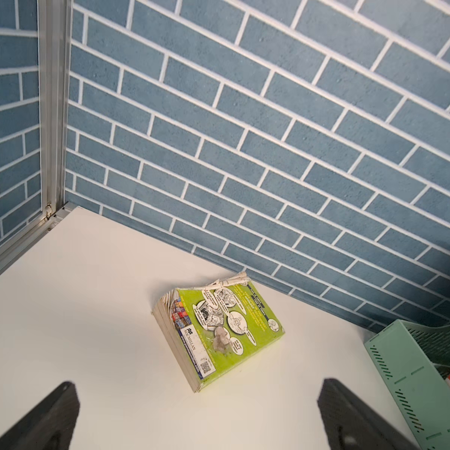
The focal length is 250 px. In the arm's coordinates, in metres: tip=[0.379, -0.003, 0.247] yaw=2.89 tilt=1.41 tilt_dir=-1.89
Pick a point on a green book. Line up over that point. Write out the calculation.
Green book: at (220, 335)
Going straight down, the gripper lands: below the image
Error right in the image ≈ 0.111 m
Error up in the image ≈ 0.170 m
Image right, in the arm's axes = (cos(yaw), sin(yaw)) = (cos(2.89), sin(2.89)) = (-0.969, 0.249)
Image up, in the arm's axes = (-sin(yaw), cos(yaw)) = (-0.249, -0.969)
Move = error right × image right + error up × image up = 0.111 × (-0.969, 0.249) + 0.170 × (-0.249, -0.969) = (-0.150, -0.137) m
Goal = tip + move = (0.379, -0.003) + (-0.150, -0.137) = (0.229, -0.140) m
Distance to move = √((-0.150)² + (-0.137)²) = 0.203 m
Lined up before moving (within 0.02 m)? 0.203 ≥ 0.02, so no
